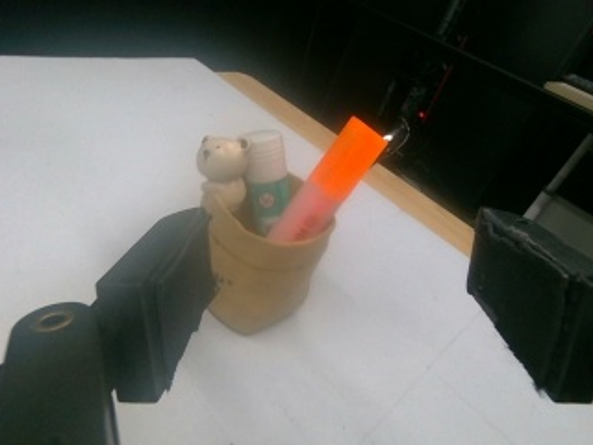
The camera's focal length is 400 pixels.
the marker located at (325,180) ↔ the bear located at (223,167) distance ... 5cm
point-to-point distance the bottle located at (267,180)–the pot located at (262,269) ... 5cm
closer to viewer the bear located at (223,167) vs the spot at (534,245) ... The spot at (534,245)
